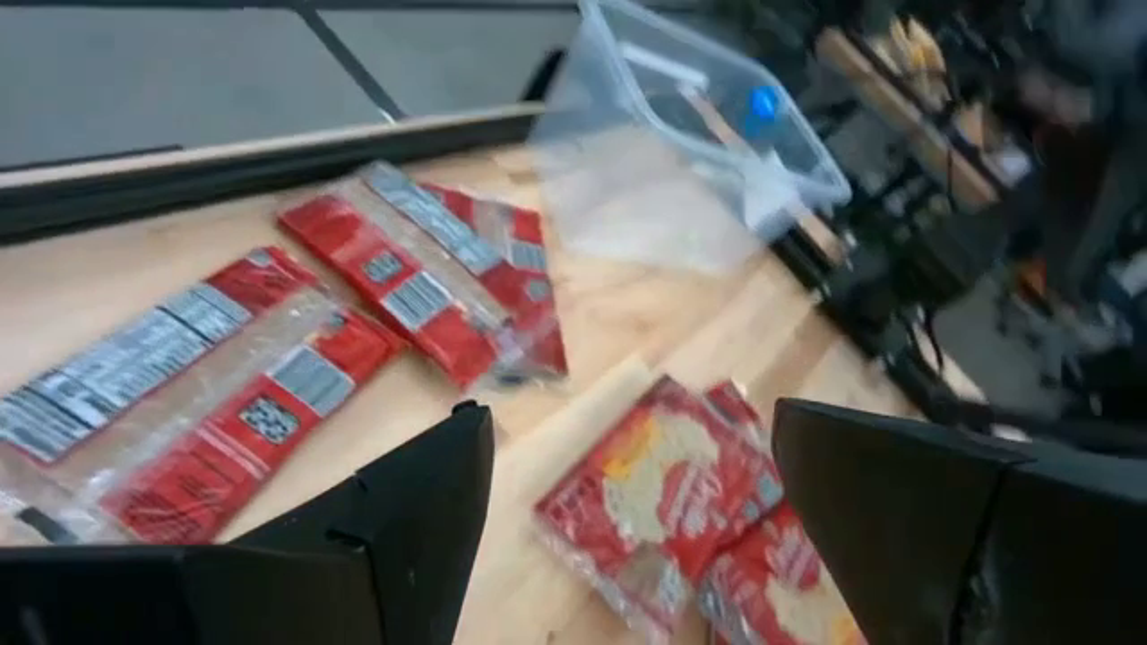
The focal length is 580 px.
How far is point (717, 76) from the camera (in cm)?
59.3
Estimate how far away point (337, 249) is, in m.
0.372
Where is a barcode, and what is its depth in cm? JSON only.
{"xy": [416, 301], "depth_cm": 37.5}
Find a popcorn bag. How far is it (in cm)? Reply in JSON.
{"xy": [153, 429], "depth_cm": 26.5}
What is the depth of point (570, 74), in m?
0.490
